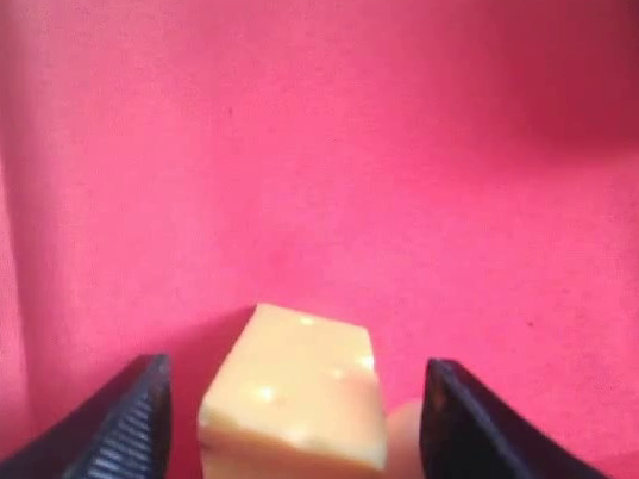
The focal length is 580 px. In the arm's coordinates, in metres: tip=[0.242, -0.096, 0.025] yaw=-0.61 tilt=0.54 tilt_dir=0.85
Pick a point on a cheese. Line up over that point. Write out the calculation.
Cheese: at (294, 425)
Going straight down, the gripper lands at: (306, 399)
Offset right in the image: about -0.003 m
Offset up in the image: about -0.003 m
Image right, in the arm's axes = (cos(yaw), sin(yaw)) = (cos(-0.61), sin(-0.61)) = (0.820, -0.573)
Image up, in the arm's axes = (-sin(yaw), cos(yaw)) = (0.573, 0.820)
Move = offset right * image right + offset up * image up = -0.003 * (0.820, -0.573) + (-0.003) * (0.573, 0.820) = (-0.004, -0.001) m
Goal = tip + move = (0.242, -0.096) + (-0.004, -0.001) = (0.238, -0.097) m
Length of the move = sqrt((-0.004)^2 + (-0.001)^2) = 0.004 m
Lined up before moving (within 0.02 m)? 0.004 < 0.02, so yes
